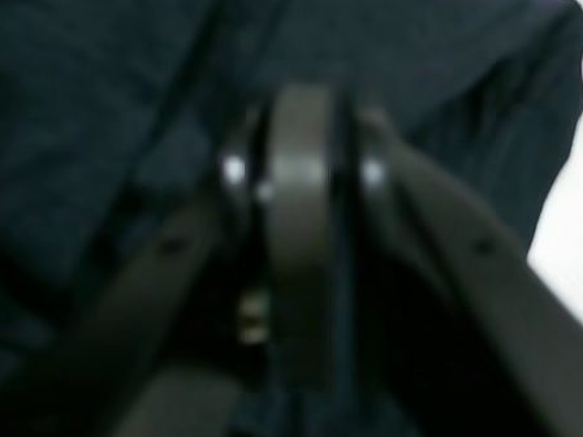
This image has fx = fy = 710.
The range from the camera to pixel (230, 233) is 9.4 cm.
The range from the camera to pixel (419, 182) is 9.4 cm.
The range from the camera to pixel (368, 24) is 15.6 cm.
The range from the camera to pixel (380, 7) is 15.7 cm.
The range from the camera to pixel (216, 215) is 9.3 cm.
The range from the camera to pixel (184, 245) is 8.8 cm.
